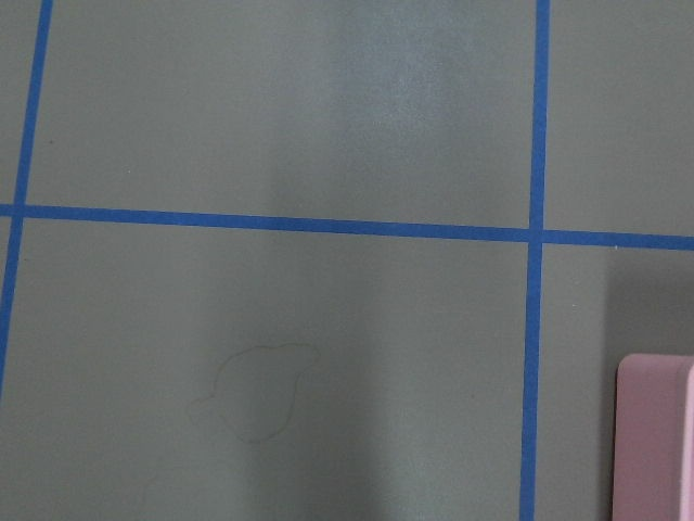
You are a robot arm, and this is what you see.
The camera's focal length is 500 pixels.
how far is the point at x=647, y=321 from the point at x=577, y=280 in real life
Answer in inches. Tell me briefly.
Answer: Straight-line distance, the point at x=577, y=280 to the point at x=647, y=321: 2.2in.
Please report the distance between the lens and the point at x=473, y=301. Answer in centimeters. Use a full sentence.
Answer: From the lens, the point at x=473, y=301 is about 36.5cm away.
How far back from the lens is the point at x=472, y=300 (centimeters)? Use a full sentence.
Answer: Relative to the camera, the point at x=472, y=300 sits at a depth of 36.5cm.
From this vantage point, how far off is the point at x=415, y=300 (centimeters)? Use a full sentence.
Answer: Along the camera's viewing axis, the point at x=415, y=300 is 36.8cm out.
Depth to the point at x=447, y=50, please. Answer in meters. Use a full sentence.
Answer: The distance from the camera to the point at x=447, y=50 is 0.384m.
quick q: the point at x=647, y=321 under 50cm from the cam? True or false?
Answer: true
